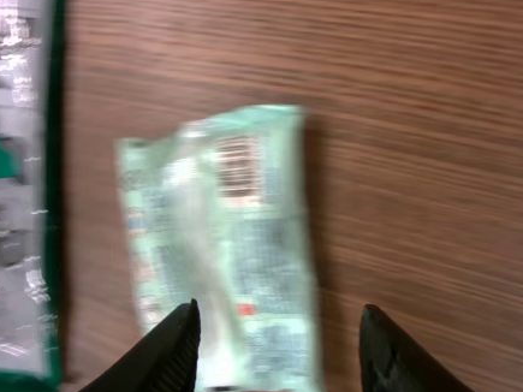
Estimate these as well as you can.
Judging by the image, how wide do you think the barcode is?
Maybe 1.7 centimeters.
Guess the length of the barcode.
2.7 centimeters end to end.
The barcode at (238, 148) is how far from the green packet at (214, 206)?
roughly 2.5 centimeters
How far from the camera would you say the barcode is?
It's 15.3 centimeters away.
